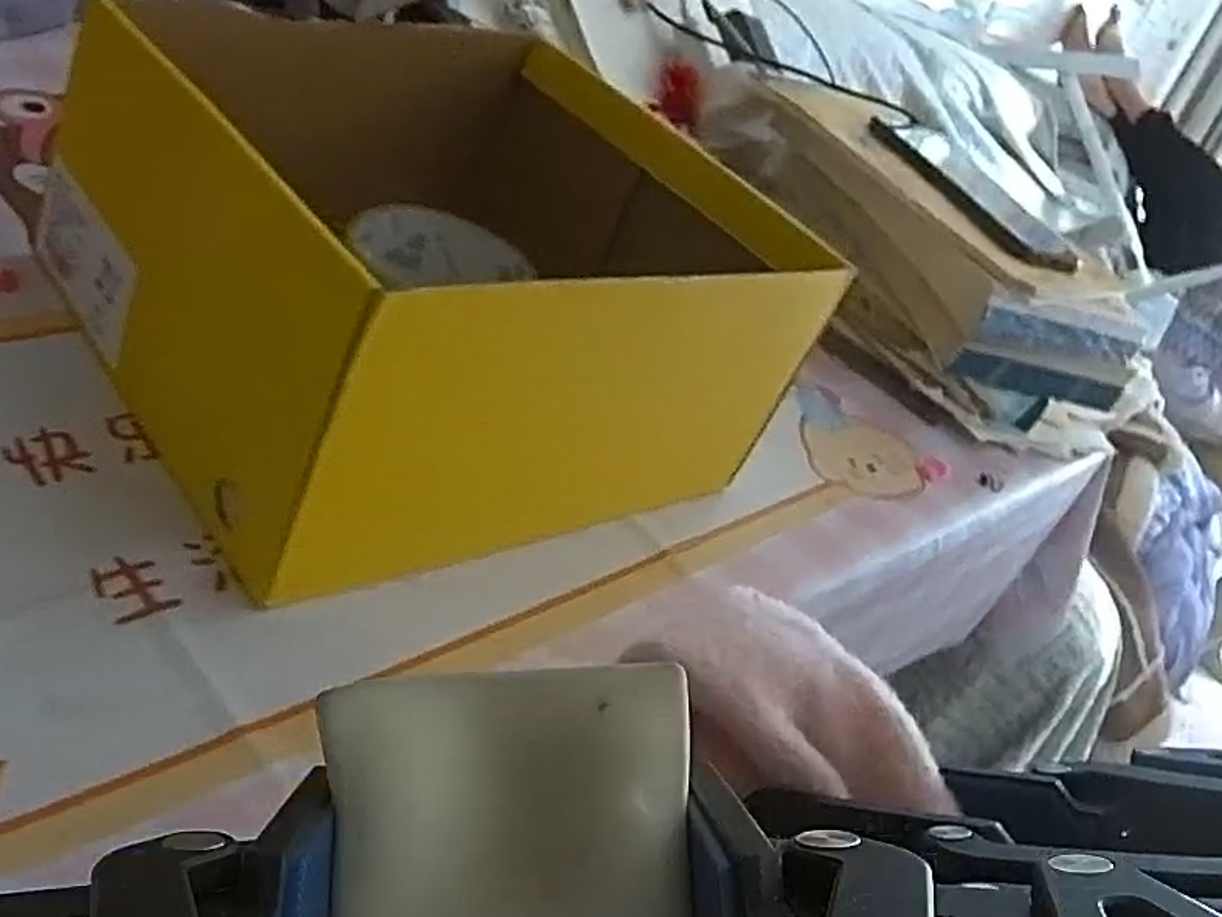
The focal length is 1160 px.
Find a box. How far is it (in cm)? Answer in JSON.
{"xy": [346, 429], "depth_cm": 30.9}
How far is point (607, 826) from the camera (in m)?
0.126
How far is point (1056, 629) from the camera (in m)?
0.881
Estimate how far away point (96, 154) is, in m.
0.387
